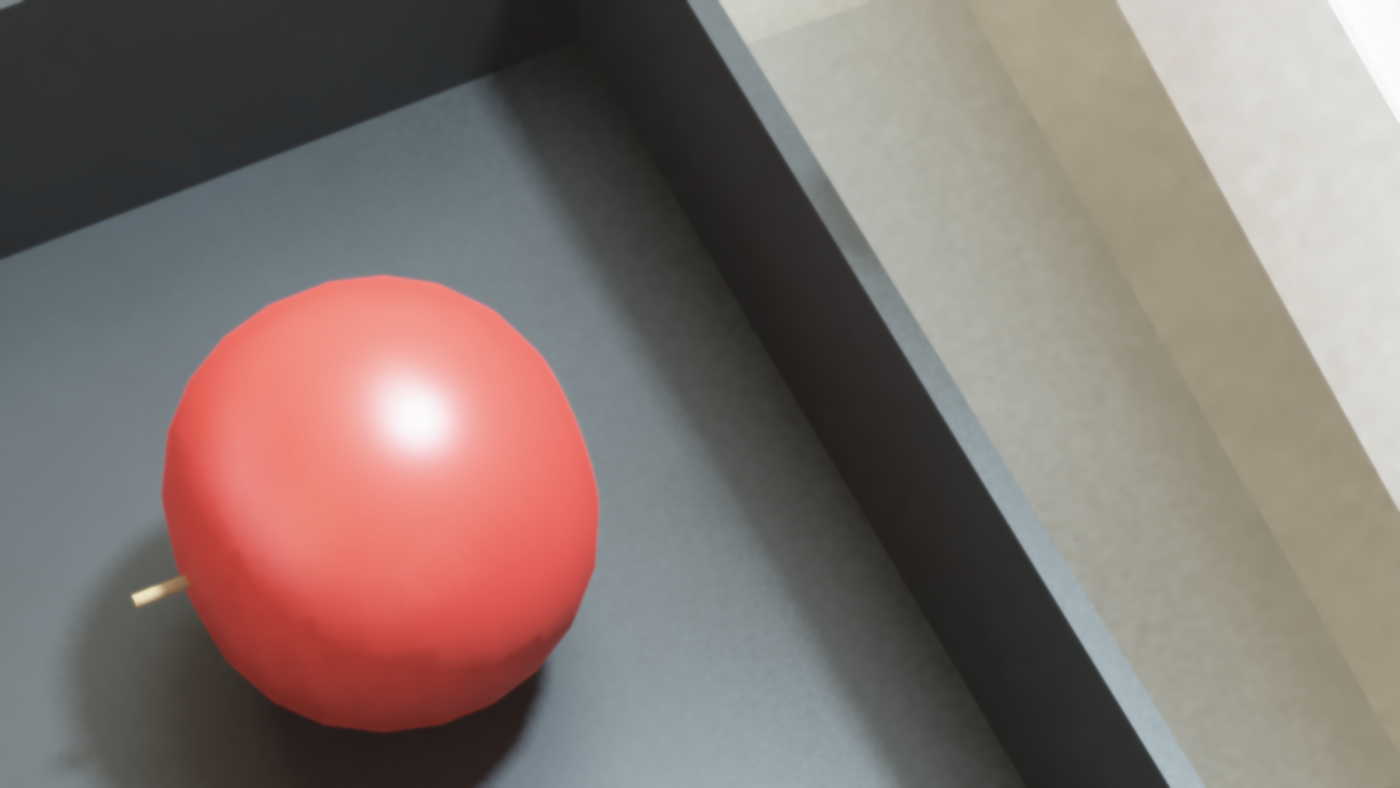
What is the depth value of the point at <826, 339>?
A) 41.4 inches B) 186.0 inches C) 87.7 inches D) 394.4 inches
A
Given 16 inches, is the point at <414, 718> nearer the camera than that?
A) No B) Yes
A
Camera-to-point at <80, 734> range?
A) 22.7 inches B) 75.1 inches C) 41.3 inches
C
What's the camera's distance to the point at <171, 735>?
A) 62.8 inches B) 27.1 inches C) 41.2 inches D) 95.7 inches
C
